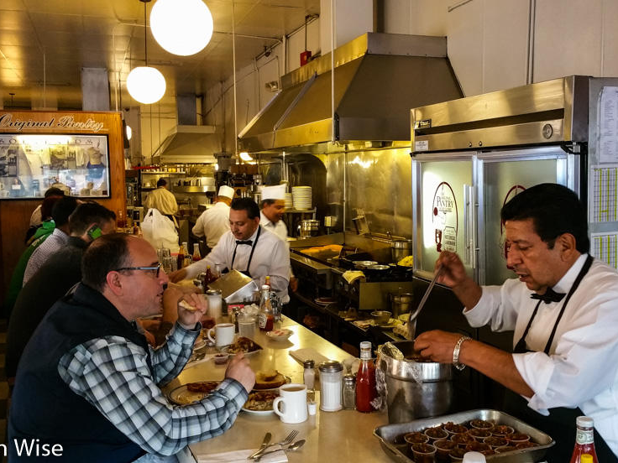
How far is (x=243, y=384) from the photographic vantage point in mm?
2236

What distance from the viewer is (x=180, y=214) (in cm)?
1408

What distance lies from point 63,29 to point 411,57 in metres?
5.92

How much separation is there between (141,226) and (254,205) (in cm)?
400

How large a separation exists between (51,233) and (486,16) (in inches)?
164

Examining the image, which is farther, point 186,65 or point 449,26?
point 186,65

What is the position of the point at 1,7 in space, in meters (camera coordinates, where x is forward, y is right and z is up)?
(7.96, -3.82, 2.79)

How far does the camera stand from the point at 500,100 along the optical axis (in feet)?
11.2

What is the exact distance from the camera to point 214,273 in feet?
18.2

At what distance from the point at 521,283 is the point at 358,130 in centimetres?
242

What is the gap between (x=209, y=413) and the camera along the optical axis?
6.96ft

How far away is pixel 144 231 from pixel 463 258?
5.58 meters

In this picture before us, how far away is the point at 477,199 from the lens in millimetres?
3697

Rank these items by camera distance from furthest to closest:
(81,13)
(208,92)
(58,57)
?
1. (208,92)
2. (58,57)
3. (81,13)

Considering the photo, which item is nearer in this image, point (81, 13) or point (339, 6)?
point (339, 6)

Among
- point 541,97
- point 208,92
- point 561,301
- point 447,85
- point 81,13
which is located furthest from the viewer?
point 208,92

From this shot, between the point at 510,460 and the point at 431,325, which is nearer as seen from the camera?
the point at 510,460

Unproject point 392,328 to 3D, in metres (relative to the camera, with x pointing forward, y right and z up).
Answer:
(4.97, 0.67, -0.77)

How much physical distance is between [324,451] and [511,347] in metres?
1.75

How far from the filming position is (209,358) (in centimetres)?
323

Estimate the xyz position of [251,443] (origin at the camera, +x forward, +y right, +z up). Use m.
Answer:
(2.17, -0.20, -0.73)

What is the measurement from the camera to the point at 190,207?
50.3 ft

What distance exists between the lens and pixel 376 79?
529cm
